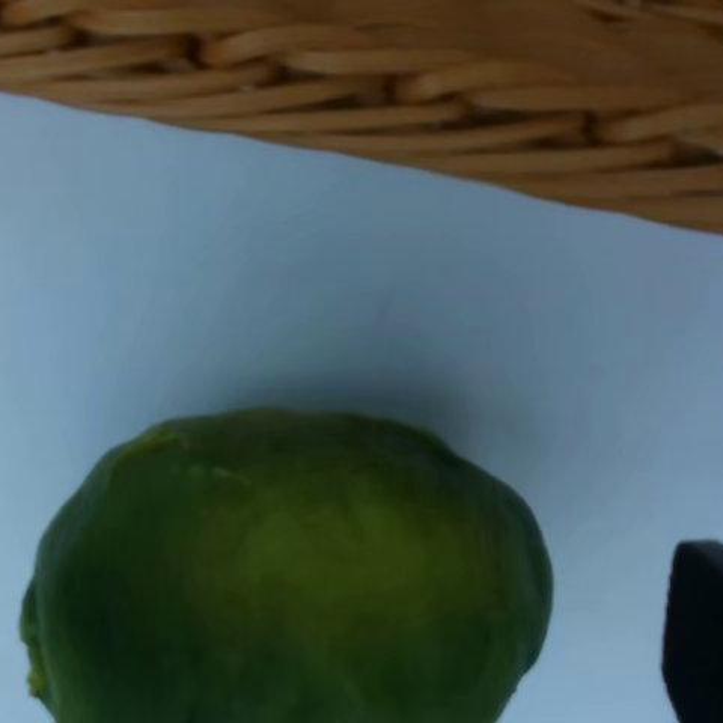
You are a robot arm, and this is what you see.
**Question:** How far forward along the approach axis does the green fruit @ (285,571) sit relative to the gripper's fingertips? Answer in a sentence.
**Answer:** Depth-wise, along the approach, the green fruit @ (285,571) lies in front of the fingers by 0.013 m.

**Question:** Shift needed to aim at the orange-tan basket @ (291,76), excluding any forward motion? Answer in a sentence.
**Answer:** Lining up the fingers on the orange-tan basket @ (291,76) means moving them 0.002 m to the left and 0.064 m up.

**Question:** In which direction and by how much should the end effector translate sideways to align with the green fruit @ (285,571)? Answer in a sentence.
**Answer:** Measured left/right from the fingertips, the green fruit @ (285,571) sits 0.003 m to the left.

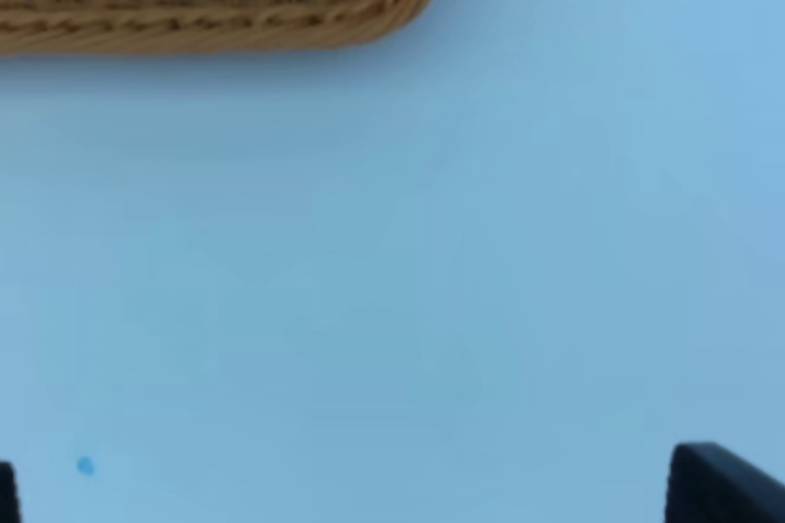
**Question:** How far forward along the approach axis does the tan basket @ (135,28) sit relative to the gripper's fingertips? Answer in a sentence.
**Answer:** Depth-wise, along the approach, the tan basket @ (135,28) lies in front of the fingers by 0.253 m.

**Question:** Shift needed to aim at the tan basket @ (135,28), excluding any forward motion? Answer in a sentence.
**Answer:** Lining up the fingers on the tan basket @ (135,28) means moving them 0.071 m to the left and 0.029 m up.

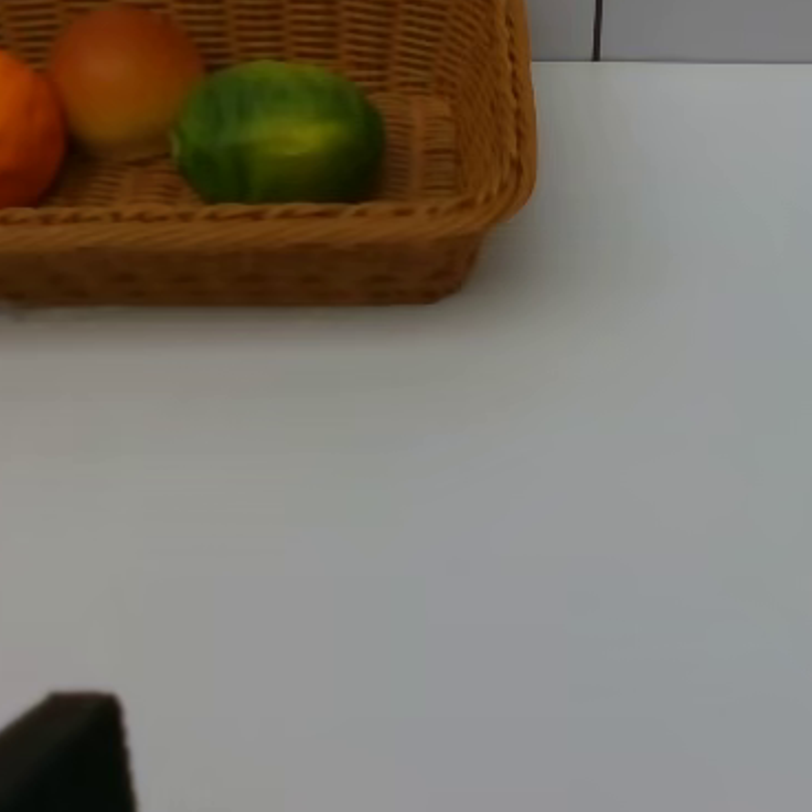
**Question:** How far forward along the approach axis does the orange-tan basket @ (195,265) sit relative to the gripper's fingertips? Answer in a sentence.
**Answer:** Depth-wise, along the approach, the orange-tan basket @ (195,265) lies in front of the fingers by 0.392 m.

